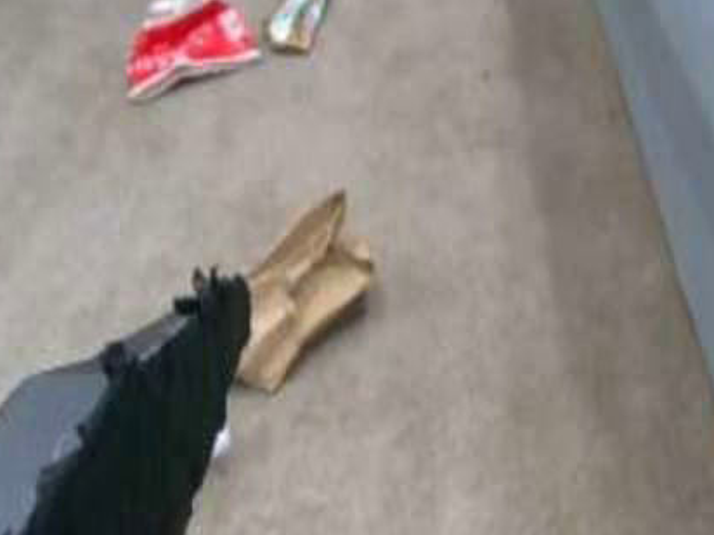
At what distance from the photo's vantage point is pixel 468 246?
855 millimetres

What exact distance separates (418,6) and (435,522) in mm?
750

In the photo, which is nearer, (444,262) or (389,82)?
(444,262)

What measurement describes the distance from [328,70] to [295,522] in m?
0.588

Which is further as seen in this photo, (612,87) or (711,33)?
(612,87)

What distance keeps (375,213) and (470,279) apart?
13.8cm

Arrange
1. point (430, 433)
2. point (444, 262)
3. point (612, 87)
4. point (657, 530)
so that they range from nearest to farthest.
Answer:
point (657, 530)
point (430, 433)
point (444, 262)
point (612, 87)

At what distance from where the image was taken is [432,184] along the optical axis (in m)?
0.940

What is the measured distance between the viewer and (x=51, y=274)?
0.923 metres

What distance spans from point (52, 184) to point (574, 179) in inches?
22.95

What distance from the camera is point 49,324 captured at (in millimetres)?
872

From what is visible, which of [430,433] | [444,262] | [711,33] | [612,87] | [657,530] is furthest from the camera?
[612,87]

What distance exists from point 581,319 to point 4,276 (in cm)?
57.5

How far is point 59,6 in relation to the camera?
138.9 cm

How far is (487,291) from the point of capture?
2.644 ft

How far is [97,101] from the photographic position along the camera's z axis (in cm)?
116.6

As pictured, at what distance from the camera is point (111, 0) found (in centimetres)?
138.0

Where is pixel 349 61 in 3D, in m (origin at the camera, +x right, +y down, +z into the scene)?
(-0.004, -0.204, 1.160)

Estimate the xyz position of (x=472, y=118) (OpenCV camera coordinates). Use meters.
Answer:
(0.141, -0.134, 1.019)

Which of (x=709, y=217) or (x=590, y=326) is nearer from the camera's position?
(x=709, y=217)

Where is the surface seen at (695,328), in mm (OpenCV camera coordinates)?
(299, 40, 710)

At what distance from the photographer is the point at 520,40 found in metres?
1.140

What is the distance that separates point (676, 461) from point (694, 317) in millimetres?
128
